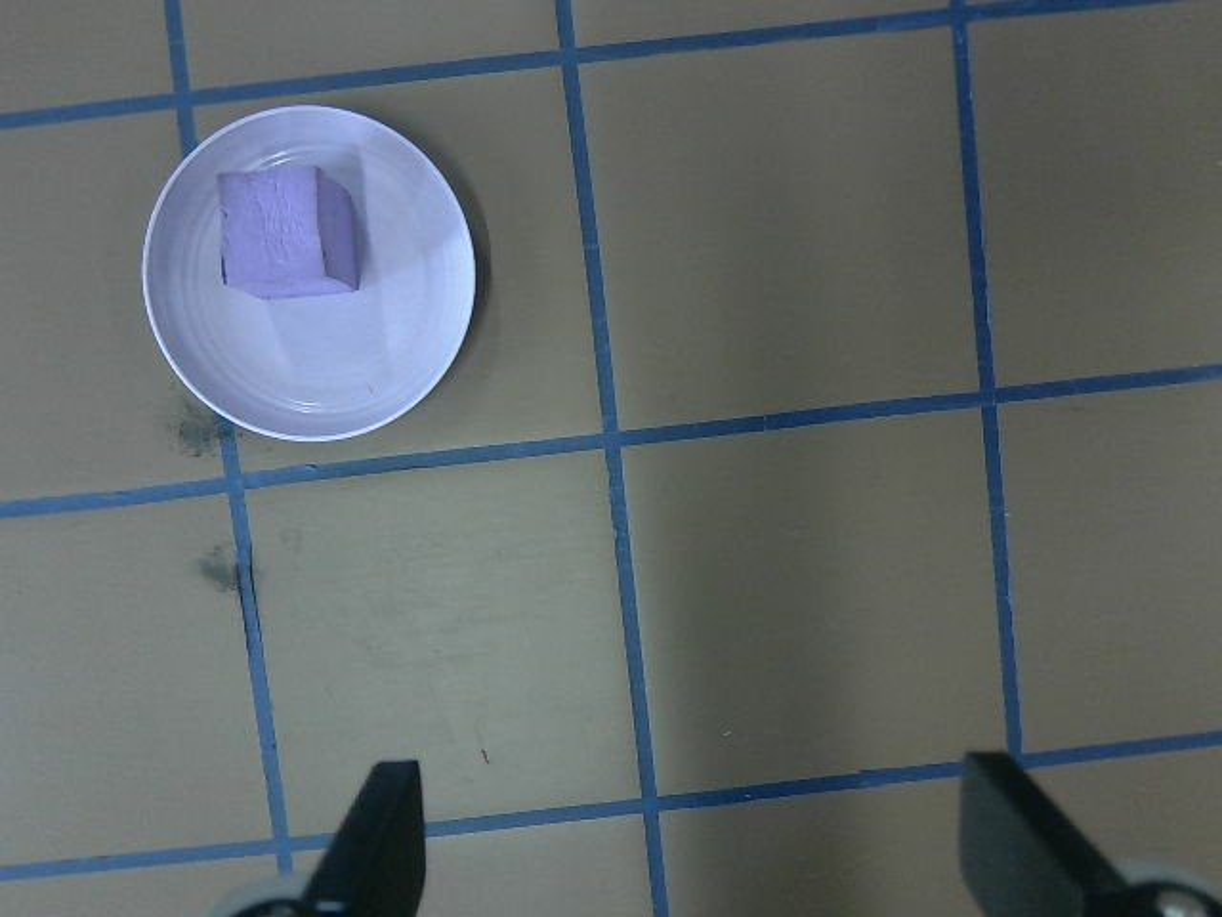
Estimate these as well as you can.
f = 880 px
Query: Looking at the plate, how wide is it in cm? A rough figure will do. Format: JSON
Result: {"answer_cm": 20}
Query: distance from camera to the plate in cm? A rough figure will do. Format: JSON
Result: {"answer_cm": 55}
